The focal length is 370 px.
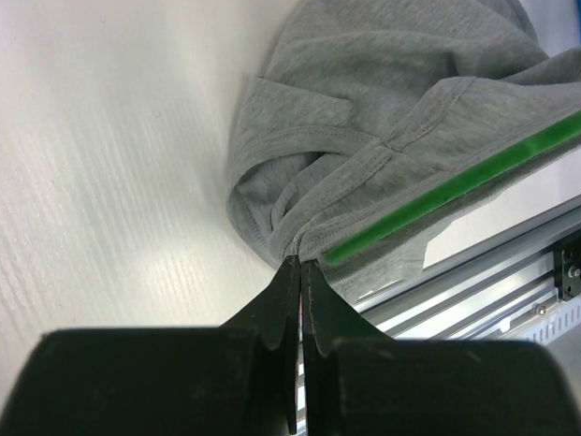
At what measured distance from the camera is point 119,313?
0.220 m

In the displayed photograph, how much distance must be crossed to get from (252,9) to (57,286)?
0.193 m

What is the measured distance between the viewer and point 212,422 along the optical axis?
29mm

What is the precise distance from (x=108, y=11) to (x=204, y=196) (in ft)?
0.355

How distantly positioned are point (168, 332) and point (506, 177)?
6.77 inches

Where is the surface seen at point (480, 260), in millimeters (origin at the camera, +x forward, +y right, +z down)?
(338, 179, 40)

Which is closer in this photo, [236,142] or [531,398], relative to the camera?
[531,398]

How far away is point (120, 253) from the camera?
8.38 inches

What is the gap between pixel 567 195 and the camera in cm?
37.1

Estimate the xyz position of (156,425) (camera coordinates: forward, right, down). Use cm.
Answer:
(2.9, -1.1, 1.7)

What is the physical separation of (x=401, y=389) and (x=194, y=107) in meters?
0.208

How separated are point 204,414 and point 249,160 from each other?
0.563 feet

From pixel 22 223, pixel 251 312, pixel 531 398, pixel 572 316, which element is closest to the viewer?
pixel 531 398

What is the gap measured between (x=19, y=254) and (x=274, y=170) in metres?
0.142

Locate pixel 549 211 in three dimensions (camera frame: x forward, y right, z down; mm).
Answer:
(366, 266, -6)

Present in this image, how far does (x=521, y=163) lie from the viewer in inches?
6.27

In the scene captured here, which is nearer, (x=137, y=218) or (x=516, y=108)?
(x=516, y=108)

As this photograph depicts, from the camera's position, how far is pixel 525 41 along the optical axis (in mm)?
198

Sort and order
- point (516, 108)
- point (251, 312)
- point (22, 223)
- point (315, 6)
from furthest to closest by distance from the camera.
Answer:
1. point (315, 6)
2. point (22, 223)
3. point (516, 108)
4. point (251, 312)

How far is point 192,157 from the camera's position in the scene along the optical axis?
0.714ft

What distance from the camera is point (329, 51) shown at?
0.203m

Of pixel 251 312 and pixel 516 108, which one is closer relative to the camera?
pixel 251 312

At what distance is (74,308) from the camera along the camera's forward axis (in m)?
0.209
